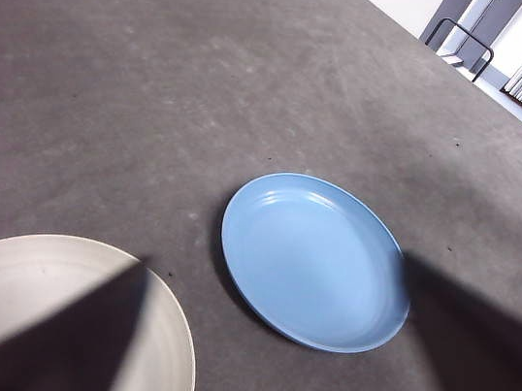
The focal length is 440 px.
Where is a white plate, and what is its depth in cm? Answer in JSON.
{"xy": [20, 278], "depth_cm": 33.0}
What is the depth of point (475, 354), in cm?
8.0
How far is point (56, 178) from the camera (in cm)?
40.9
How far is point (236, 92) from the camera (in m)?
0.622
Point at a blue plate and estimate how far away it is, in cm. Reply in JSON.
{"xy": [313, 260], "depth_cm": 44.7}
